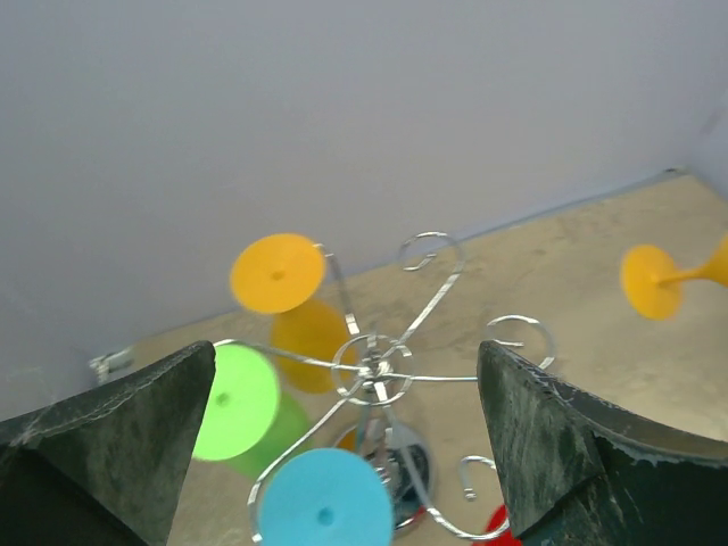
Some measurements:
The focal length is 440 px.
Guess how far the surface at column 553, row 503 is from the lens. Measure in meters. About 0.090 m
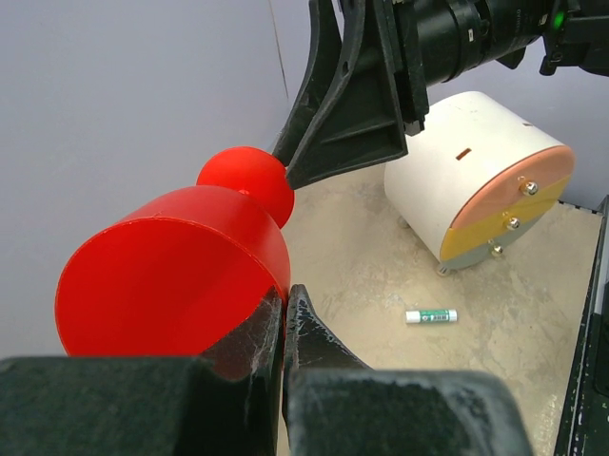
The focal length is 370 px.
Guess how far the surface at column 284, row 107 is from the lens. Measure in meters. About 0.959 m
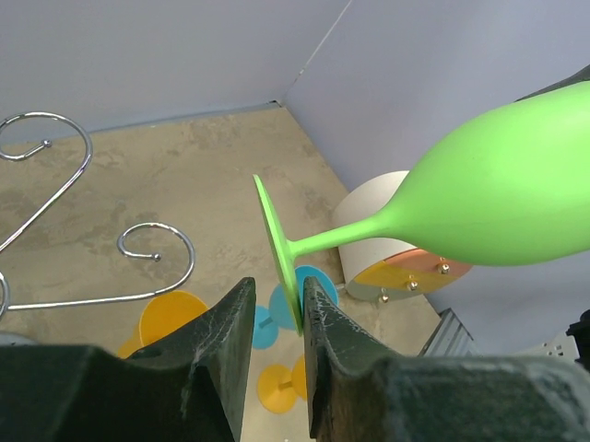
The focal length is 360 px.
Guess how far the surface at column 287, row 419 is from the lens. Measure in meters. About 0.565 m
